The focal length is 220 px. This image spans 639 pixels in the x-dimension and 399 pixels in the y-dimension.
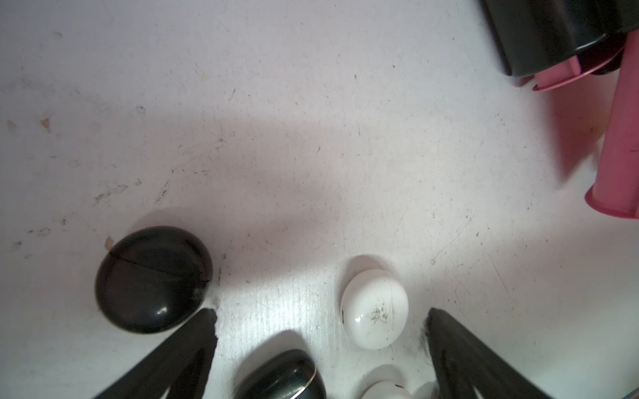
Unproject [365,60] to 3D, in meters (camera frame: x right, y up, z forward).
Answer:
(0.033, 0.094, 0.164)

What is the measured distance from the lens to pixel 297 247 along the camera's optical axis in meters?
0.149

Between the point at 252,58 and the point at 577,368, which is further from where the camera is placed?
the point at 577,368

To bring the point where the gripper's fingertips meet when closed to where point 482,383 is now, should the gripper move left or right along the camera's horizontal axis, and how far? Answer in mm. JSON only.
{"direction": "right", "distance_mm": 48}

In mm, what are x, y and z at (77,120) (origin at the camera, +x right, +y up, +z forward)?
(-123, 36, 112)

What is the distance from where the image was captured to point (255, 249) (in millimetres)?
141

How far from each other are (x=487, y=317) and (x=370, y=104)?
0.692ft

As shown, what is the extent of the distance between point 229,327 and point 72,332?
0.075 metres

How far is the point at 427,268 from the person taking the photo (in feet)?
0.603

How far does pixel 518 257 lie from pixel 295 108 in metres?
0.250

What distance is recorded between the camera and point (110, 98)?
117 mm

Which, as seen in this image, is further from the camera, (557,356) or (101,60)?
(557,356)

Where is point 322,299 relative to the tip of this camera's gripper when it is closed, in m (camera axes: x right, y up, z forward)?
(0.001, -0.017, 0.061)

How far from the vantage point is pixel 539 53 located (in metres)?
0.181

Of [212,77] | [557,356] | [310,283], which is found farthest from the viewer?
[557,356]

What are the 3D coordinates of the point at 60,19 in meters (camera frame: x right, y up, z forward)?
(-0.129, 0.082, 0.110)

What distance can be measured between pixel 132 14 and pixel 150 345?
0.556ft

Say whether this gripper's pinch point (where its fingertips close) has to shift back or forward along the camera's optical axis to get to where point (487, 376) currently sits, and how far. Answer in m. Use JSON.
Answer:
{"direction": "back", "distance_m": 0.031}

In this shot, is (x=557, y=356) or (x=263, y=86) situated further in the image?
(x=557, y=356)

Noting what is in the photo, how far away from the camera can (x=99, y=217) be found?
116 millimetres

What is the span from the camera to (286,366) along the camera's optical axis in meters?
0.133

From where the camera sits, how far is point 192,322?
3.33 inches

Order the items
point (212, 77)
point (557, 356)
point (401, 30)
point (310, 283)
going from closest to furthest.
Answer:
1. point (212, 77)
2. point (310, 283)
3. point (401, 30)
4. point (557, 356)

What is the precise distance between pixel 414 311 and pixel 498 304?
9.7cm

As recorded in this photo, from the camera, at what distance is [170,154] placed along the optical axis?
4.94 inches

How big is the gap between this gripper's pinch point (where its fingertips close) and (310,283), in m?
0.058

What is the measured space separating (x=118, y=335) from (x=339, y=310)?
12.9cm
